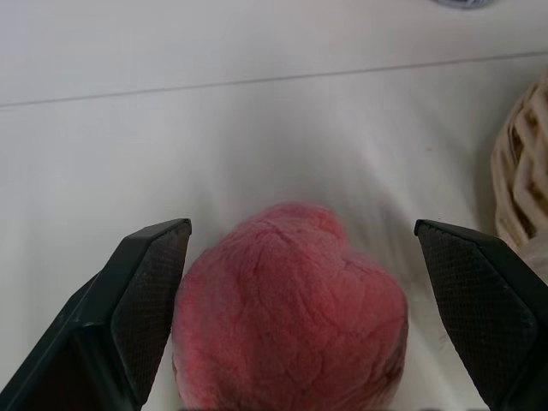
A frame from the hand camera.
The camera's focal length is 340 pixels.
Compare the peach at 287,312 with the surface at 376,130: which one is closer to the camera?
Closer: the peach at 287,312
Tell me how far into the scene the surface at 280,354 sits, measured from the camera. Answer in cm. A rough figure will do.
Its depth is about 7 cm.
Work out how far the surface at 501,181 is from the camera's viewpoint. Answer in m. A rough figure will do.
About 0.13 m from the camera.
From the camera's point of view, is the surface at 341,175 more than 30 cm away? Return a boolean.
False
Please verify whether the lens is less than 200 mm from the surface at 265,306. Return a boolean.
True
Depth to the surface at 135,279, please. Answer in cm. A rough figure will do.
The surface at 135,279 sits about 7 cm away.
